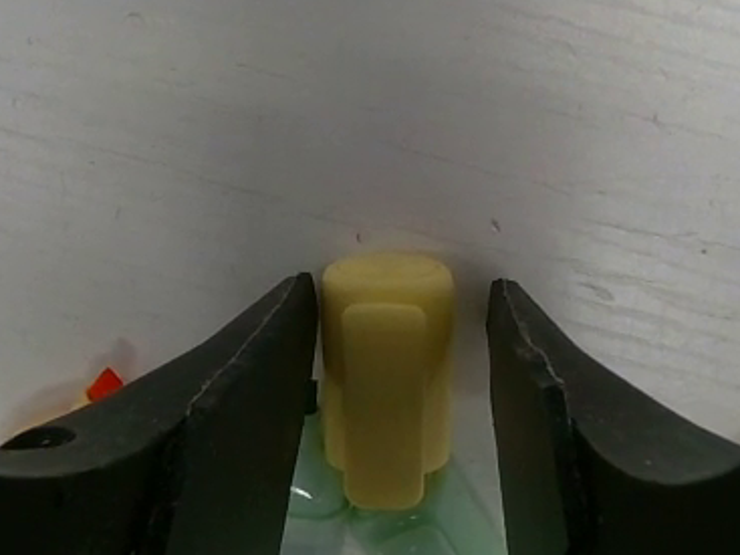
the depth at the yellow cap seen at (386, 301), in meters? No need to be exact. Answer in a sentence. The z-distance from the camera to the yellow cap seen at (386, 301) is 0.13m.
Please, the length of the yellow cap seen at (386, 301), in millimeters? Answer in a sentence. Tip to tip, the yellow cap seen at (386, 301) measures about 46mm.
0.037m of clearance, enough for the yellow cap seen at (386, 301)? yes
